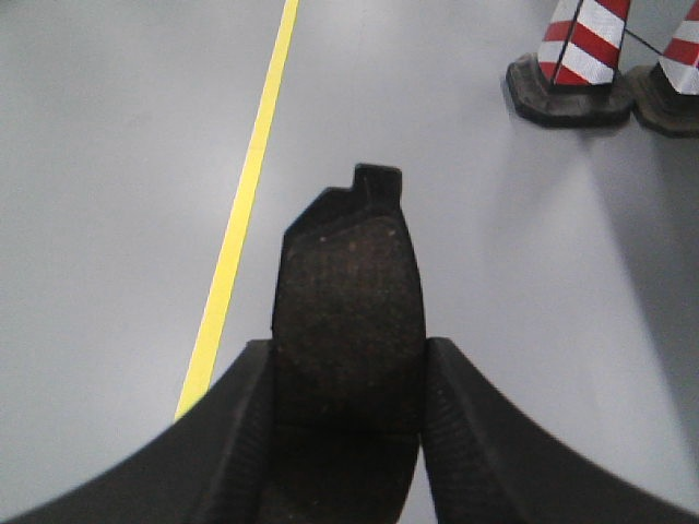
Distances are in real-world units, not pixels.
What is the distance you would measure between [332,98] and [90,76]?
911 mm

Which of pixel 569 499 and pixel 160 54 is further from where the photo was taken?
pixel 160 54

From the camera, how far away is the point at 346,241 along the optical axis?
0.426 feet

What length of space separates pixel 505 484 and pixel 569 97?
73.29 inches

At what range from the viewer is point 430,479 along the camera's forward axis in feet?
0.396

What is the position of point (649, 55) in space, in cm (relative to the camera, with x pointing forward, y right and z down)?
(196.7, 109.0, -68.7)

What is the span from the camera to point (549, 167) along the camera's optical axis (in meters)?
1.603

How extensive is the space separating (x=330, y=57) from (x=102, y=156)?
897 millimetres

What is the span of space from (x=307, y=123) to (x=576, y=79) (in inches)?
33.81

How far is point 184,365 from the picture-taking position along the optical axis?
1.201m

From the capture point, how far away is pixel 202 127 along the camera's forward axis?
1.774m

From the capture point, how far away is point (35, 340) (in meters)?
1.256

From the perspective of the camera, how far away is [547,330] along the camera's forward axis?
1.238m

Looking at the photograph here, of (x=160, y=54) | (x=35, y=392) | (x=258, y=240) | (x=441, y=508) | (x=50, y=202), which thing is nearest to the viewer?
(x=441, y=508)

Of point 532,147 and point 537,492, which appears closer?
point 537,492

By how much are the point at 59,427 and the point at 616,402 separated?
114.6 centimetres

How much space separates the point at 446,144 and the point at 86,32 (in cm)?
158.0

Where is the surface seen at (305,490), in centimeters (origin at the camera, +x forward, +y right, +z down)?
(12.4, -1.0, 5.6)

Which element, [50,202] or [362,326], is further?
[50,202]

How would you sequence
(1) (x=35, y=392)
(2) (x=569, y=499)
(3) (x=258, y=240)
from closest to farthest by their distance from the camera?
(2) (x=569, y=499)
(1) (x=35, y=392)
(3) (x=258, y=240)

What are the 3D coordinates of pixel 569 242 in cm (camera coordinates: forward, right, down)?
(140.9, 57.6, -0.4)

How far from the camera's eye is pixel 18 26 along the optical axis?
7.460 ft

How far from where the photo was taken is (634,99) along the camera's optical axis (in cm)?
173.2
